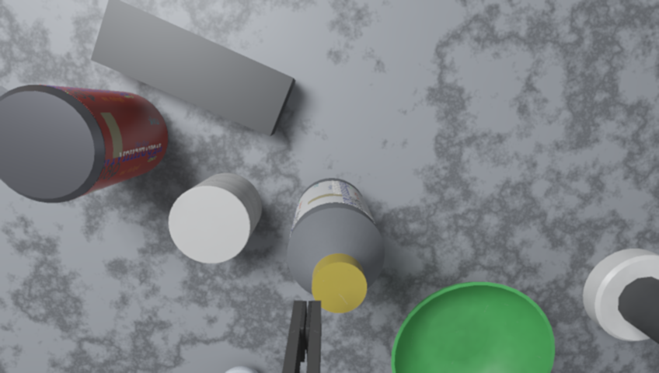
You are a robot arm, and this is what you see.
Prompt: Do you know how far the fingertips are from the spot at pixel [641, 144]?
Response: approx. 364 millimeters

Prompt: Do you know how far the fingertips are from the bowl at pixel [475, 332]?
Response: approx. 282 millimeters

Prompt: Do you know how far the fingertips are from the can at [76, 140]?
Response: approx. 181 millimeters

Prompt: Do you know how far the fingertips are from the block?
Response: approx. 225 millimeters

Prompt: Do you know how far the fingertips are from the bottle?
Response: approx. 63 millimeters

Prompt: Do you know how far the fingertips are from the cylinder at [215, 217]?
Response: approx. 154 millimeters

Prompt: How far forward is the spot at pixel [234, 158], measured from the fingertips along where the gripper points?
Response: approx. 195 millimeters

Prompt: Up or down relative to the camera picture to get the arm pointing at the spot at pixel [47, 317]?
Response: down

